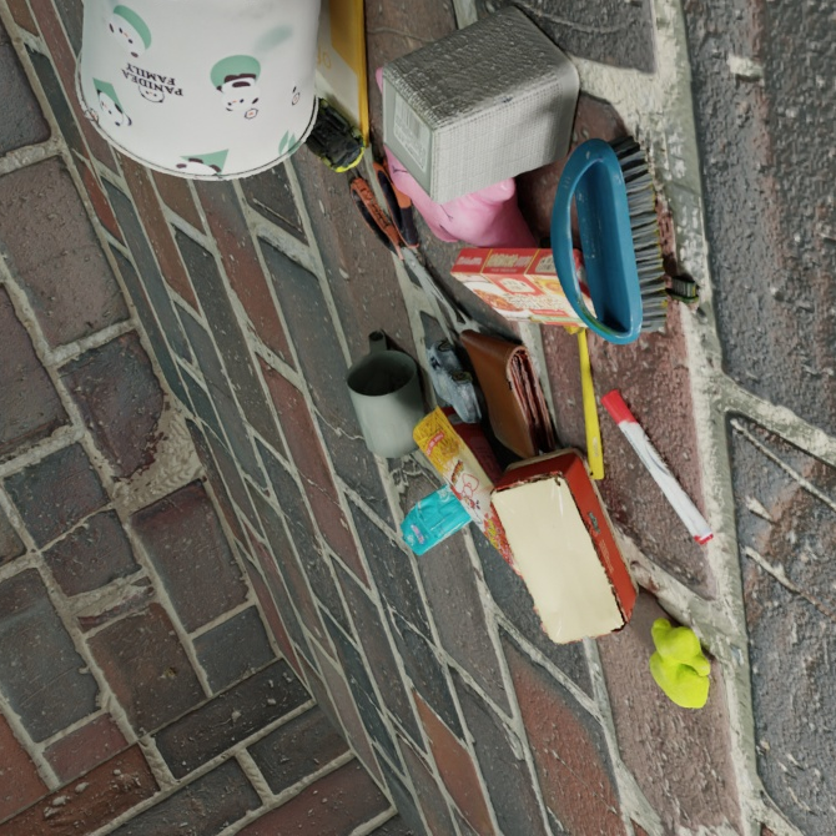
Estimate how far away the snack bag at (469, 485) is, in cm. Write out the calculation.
Edge pixels: (415, 427), (522, 575)
Real size ≈ 19.3 cm
Size in the image = √((522 − 415)² + (575 − 427)²) = 183 px
Focal length ≈ 1140 px
Distance = focal length × real size ÷ size in the image = 1140 × 19.3 ÷ 183 = 120.2 cm
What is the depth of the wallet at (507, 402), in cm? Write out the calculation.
Edge pixels: (485, 332), (529, 458)
Real size ≈ 12.9 cm
Size in the image = √((529 − 485)² + (458 − 332)²) = 133 px
Distance = focal length × real size ÷ size in the image = 1140 × 12.9 ÷ 133 = 110.6 cm
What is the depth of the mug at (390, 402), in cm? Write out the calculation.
Edge pixels: (372, 331), (406, 456)
Real size ≈ 15.5 cm
Size in the image = √((406 − 372)² + (456 − 331)²) = 130 px
Distance = focal length × real size ÷ size in the image = 1140 × 15.5 ÷ 130 = 135.9 cm
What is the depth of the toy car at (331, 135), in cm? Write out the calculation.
Edge pixels: (319, 98), (348, 171)
Real size ≈ 7.9 cm
Size in the image = √((348 − 319)² + (171 − 98)²) = 79 px
Distance = focal length × real size ÷ size in the image = 1140 × 7.9 ÷ 79 = 114.0 cm
